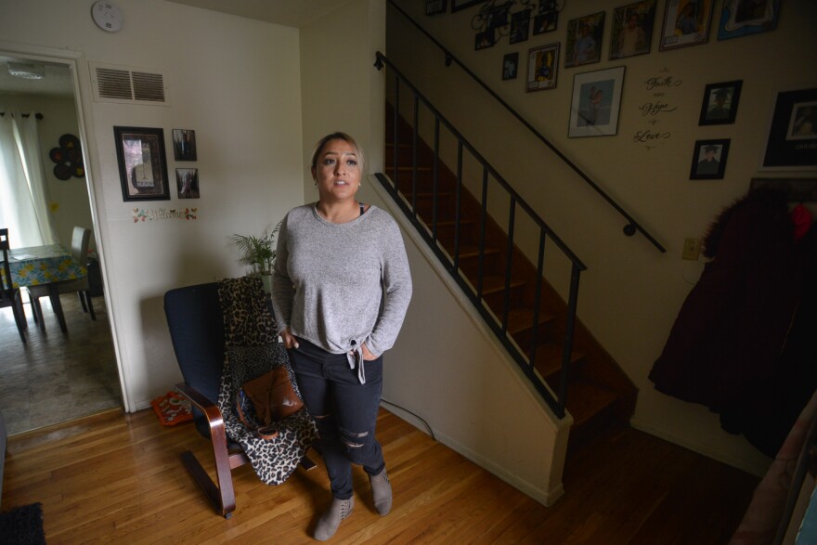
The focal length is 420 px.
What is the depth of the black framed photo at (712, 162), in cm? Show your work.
Edges: (692, 158), (727, 158)
True span ≈ 17.3 cm
Span in pixels = 727 − 692 = 35 px
Distance from the camera = focal length × true span ÷ span in pixels = 420 × 17.3 ÷ 35 = 207.6 cm
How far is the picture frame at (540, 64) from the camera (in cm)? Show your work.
Edges: (544, 45), (541, 91)
True span ≈ 27.8 cm
Span in pixels = √((544 − 541)² + (91 − 45)²) = 46 px
Distance from the camera = focal length × true span ÷ span in pixels = 420 × 27.8 ÷ 46 = 253.8 cm
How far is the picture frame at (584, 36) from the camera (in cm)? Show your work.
Edges: (587, 14), (582, 66)
True span ≈ 28.9 cm
Span in pixels = √((587 − 582)² + (66 − 14)²) = 52 px
Distance from the camera = focal length × true span ÷ span in pixels = 420 × 28.9 ÷ 52 = 233.4 cm
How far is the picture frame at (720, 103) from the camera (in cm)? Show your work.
Edges: (720, 82), (720, 125)
True span ≈ 20.2 cm
Span in pixels = 125 − 82 = 43 px
Distance from the camera = focal length × true span ÷ span in pixels = 420 × 20.2 ÷ 43 = 197.3 cm
